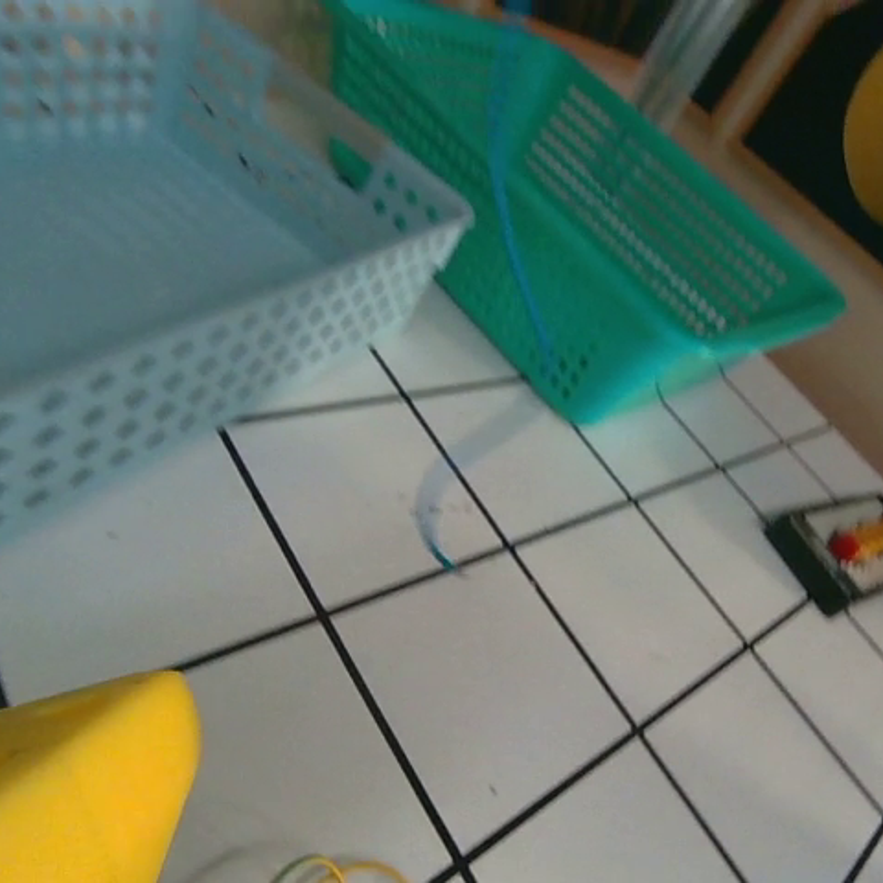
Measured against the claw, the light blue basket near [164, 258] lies left.
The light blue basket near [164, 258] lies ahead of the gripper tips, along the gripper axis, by 0.294 metres.
